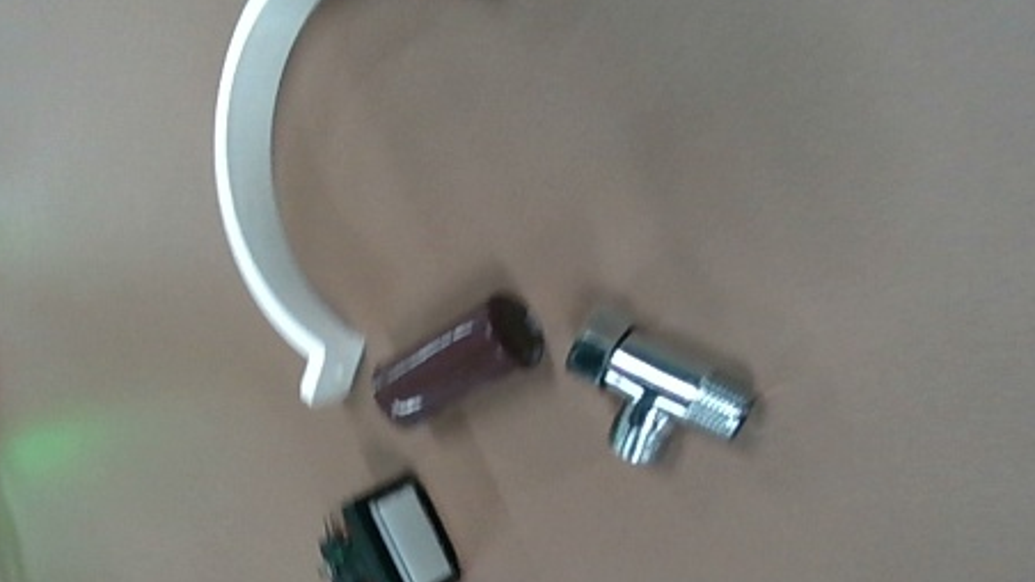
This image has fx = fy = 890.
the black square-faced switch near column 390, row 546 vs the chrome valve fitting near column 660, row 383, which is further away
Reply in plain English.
Measured from the camera, the farther of the black square-faced switch near column 390, row 546 and the chrome valve fitting near column 660, row 383 is the black square-faced switch.
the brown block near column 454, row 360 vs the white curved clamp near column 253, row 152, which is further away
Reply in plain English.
Measured from the camera, the farther of the brown block near column 454, row 360 and the white curved clamp near column 253, row 152 is the white curved clamp.
